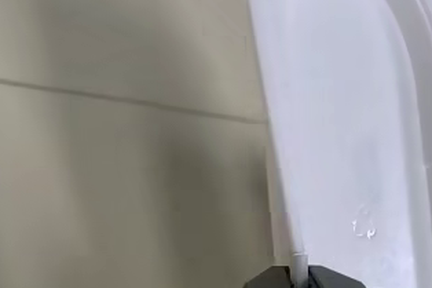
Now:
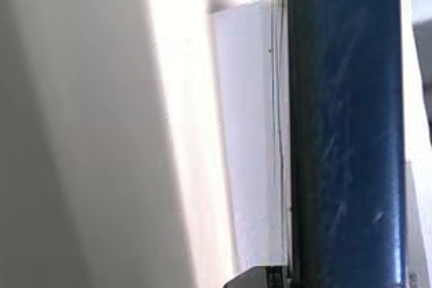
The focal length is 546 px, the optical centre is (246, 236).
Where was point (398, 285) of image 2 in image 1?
moved
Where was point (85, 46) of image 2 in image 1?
out of view
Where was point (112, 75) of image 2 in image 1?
out of view
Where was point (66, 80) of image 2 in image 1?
out of view
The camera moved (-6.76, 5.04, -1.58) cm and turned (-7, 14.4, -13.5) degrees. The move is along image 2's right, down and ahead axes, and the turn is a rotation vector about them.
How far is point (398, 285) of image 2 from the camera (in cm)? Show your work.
Same point in image 1: it moved, so can't triangulate
Estimated depth ≈ 5.7 cm
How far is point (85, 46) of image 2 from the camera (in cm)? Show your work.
Same point in image 1: out of view, so can't triangulate
Estimated depth ≈ 17.5 cm
